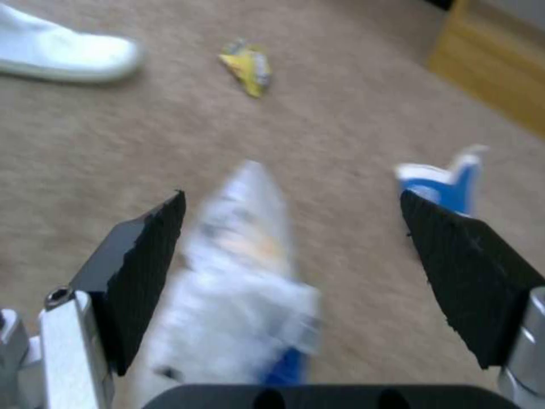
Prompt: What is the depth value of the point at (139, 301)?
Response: It's about 3.4 in away.

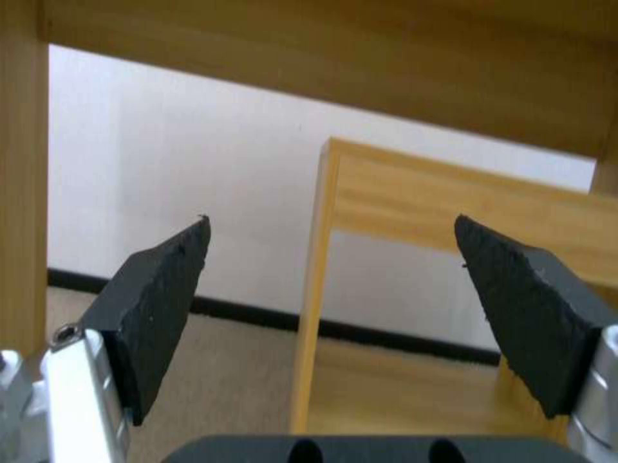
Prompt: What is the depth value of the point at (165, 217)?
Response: It's about 38.1 in away.

